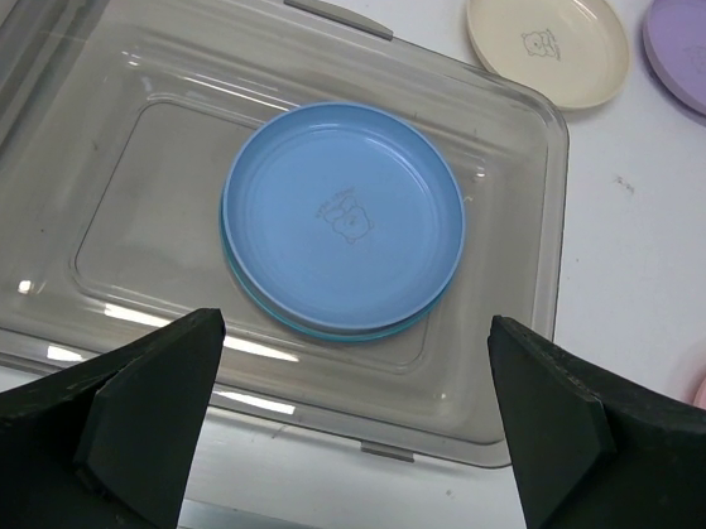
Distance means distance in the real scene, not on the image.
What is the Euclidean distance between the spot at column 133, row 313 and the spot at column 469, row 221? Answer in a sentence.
Taking depth into account, the spot at column 133, row 313 and the spot at column 469, row 221 are 298mm apart.
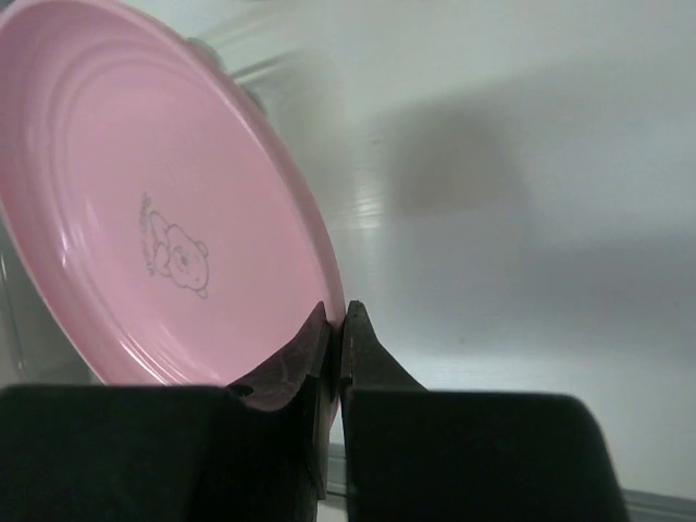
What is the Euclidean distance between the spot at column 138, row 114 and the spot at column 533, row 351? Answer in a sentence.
Taking depth into account, the spot at column 138, row 114 and the spot at column 533, row 351 are 298mm apart.
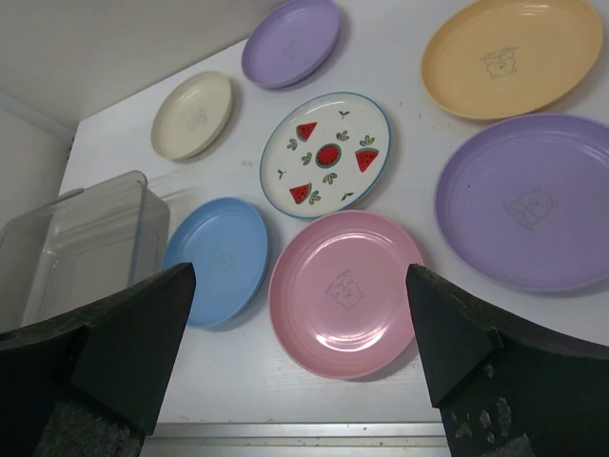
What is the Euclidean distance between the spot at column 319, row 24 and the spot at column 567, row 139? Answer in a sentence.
Taking depth into account, the spot at column 319, row 24 and the spot at column 567, row 139 are 455mm apart.
